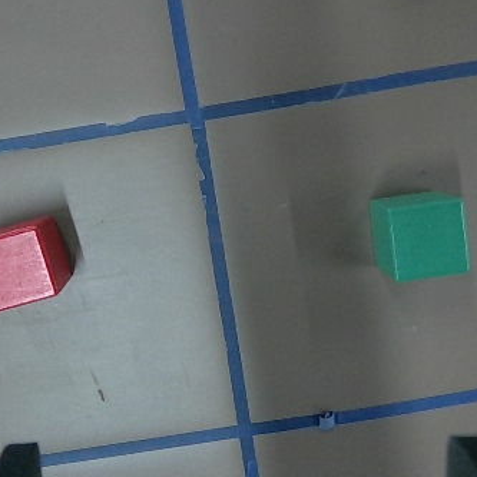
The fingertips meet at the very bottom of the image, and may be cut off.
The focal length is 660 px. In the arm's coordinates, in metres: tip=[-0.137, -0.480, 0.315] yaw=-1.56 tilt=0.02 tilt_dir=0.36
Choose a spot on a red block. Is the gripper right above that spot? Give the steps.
Red block: at (22, 262)
Where the gripper would land: (210, 250)
Gap right in the image: about -0.124 m
Gap up in the image: about 0.003 m
Image right, in the arm's axes = (cos(yaw), sin(yaw)) = (cos(-1.56), sin(-1.56)) = (0.011, -1.000)
Image up, in the arm's axes = (-sin(yaw), cos(yaw)) = (1.000, 0.011)
Move = gap right * image right + gap up * image up = -0.124 * (0.011, -1.000) + 0.003 * (1.000, 0.011) = (0.002, 0.124) m
New position = tip + move = (-0.137, -0.480) + (0.002, 0.124) = (-0.135, -0.356) m
Length of the move = sqrt(0.002^2 + 0.124^2) = 0.124 m
Lined up (within 0.02 m)? 0.124 >= 0.02, so no
